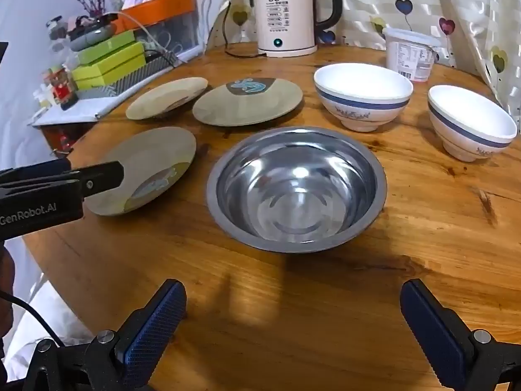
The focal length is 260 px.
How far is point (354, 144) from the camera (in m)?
0.203
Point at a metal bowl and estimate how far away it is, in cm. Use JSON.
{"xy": [290, 189], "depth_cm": 22.5}
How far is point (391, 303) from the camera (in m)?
0.152
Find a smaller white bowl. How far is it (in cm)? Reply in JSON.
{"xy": [367, 97], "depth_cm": 22.1}
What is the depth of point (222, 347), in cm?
14.0
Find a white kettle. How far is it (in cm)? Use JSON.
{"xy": [288, 27], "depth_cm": 46.1}
